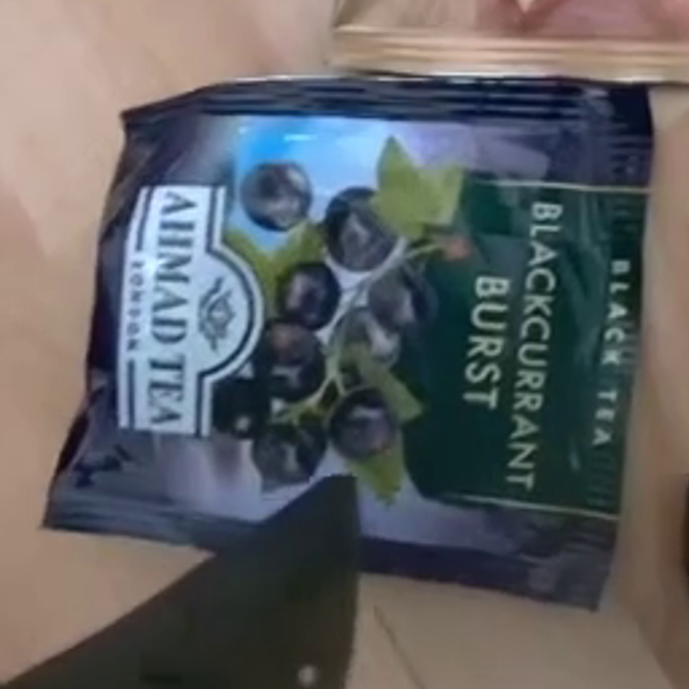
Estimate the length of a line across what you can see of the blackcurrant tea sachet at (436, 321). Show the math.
Physical span ≈ 5.7 cm
Edge pixels: (99, 271), (637, 351)
Span in pixels = √((637 − 99)² + (351 − 271)²) = 544 px
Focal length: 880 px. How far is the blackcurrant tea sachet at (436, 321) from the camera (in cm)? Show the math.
Distance = focal length × physical span / span in pixels = 880 × 5.7 / 544 = 9.2 cm
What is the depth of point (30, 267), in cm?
9.6
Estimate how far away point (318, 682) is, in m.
0.08
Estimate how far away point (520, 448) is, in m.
0.09
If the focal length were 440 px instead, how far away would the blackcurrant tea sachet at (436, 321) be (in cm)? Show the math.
Distance = focal length × physical span / span in pixels = 440 × 5.7 / 544 = 4.6 cm
